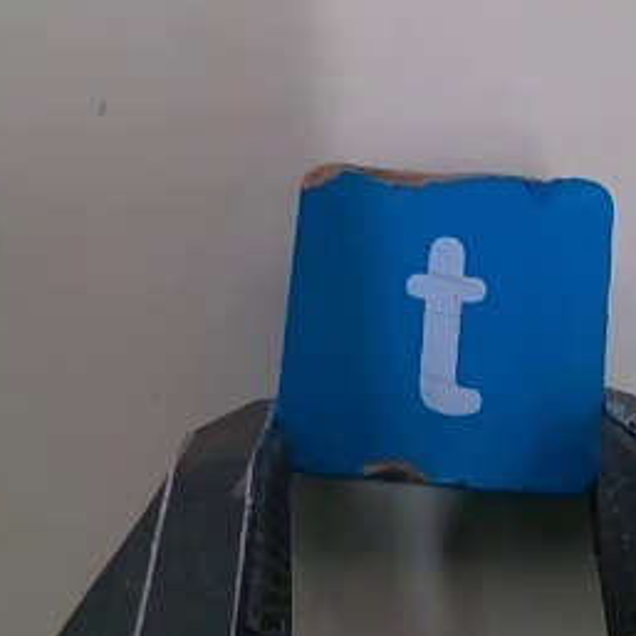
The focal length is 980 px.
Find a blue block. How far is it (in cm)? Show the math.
Position in the image: (444, 360)
Edge pixels: (287, 320), (604, 339)
Apparent span = √((604 − 287)² + (339 − 320)²) = 318 px
Physical span ≈ 3.1 cm
Depth = focal length × physical span ÷ apparent span = 980 × 3.1 ÷ 318 = 9.6 cm
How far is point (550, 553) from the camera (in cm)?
10.3
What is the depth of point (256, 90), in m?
0.118
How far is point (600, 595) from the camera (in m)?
0.102
